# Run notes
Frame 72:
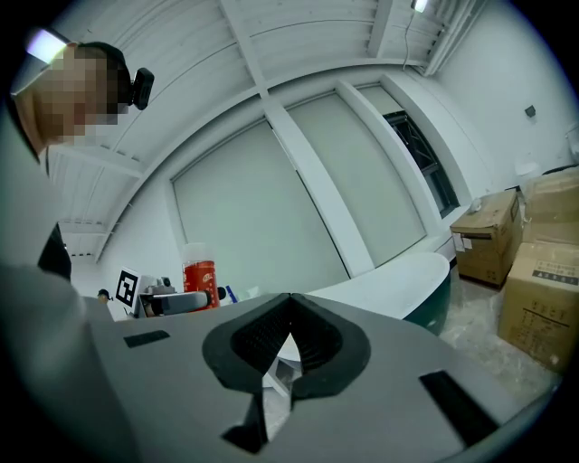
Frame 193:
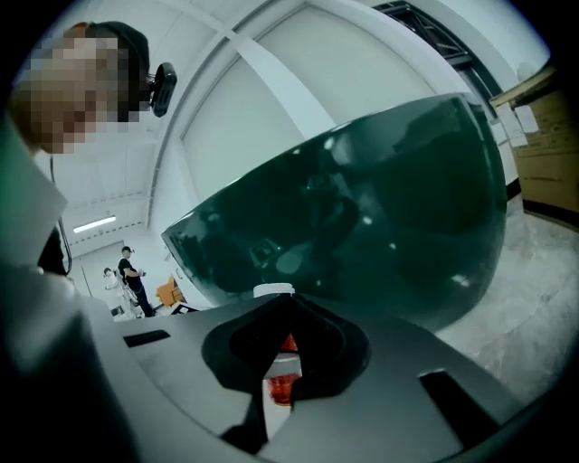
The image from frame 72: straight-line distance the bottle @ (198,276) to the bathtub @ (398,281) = 138 centimetres
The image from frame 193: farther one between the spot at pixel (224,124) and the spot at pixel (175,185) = The spot at pixel (175,185)
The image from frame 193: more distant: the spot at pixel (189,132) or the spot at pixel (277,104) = The spot at pixel (189,132)
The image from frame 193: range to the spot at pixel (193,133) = 152 centimetres
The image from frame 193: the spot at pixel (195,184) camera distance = 169 centimetres
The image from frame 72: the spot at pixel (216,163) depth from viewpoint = 148 centimetres
